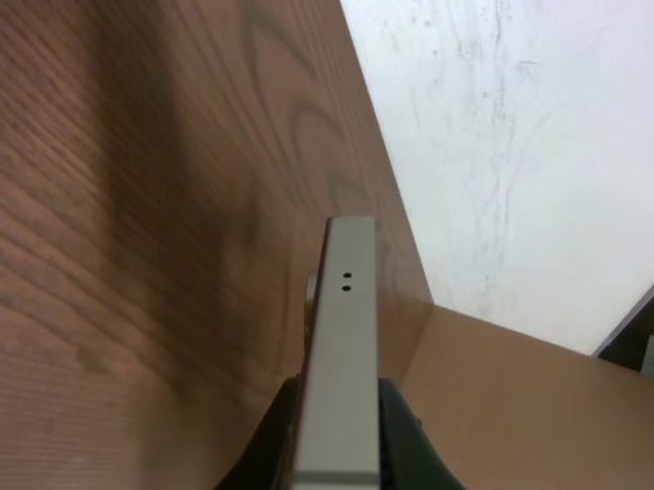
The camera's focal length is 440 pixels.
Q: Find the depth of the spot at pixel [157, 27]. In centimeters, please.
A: Roughly 24.9 centimeters from the viewpoint.
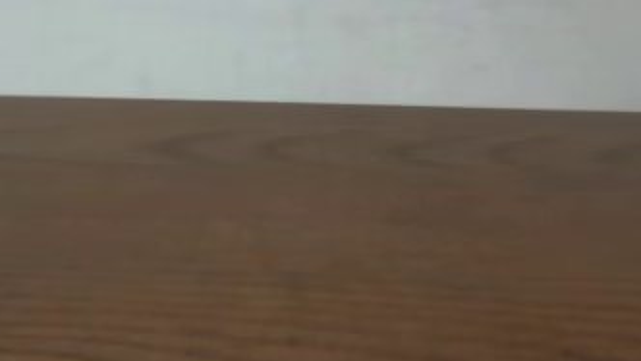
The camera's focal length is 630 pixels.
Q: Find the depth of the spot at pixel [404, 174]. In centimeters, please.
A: Roughly 51.7 centimeters from the viewpoint.
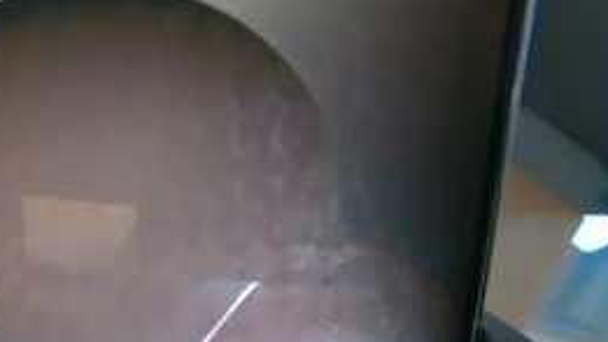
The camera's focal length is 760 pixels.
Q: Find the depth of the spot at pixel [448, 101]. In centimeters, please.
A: Roughly 8.4 centimeters from the viewpoint.
